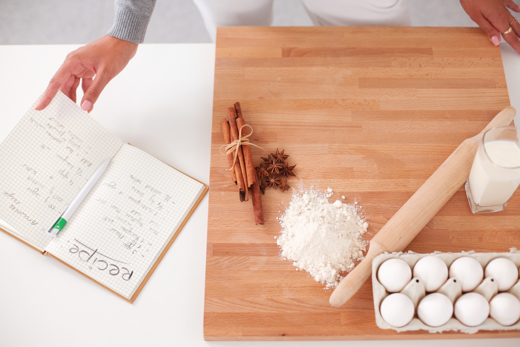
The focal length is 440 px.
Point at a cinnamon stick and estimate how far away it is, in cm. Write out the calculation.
Position in the image: (241, 155)
Opposite edges: (230, 108), (247, 200)
Size in pixels = sqrt((247 - 230)**2 + (200 - 108)**2) = 94 px
True size ~ 13.9 cm
Distance = focal length * true size / size in pixels = 440 * 13.9 / 94 = 65.1 cm
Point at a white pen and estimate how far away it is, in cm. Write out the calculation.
Position in the image: (77, 202)
Opposite edges: (50, 235), (109, 159)
Size in pixels = sqrt((109 - 50)**2 + (235 - 159)**2) = 96 px
True size ~ 13.9 cm
Distance = focal length * true size / size in pixels = 440 * 13.9 / 96 = 63.7 cm
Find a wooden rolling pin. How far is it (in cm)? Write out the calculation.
Position in the image: (417, 209)
Opposite edges: (332, 304), (511, 108)
Size in pixels = sqrt((511 - 332)**2 + (304 - 108)**2) = 265 px
True size ~ 35.1 cm
Distance = focal length * true size / size in pixels = 440 * 35.1 / 265 = 58.3 cm
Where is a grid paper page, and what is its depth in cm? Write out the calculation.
Position in the image: (126, 220)
Opposite edges: (83, 272), (171, 167)
Size in pixels = sqrt((171 - 83)**2 + (272 - 167)**2) = 137 px
True size ~ 20.1 cm
Distance = focal length * true size / size in pixels = 440 * 20.1 / 137 = 64.6 cm
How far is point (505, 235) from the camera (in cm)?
60.8
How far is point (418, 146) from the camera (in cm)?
65.8
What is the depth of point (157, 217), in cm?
65.4
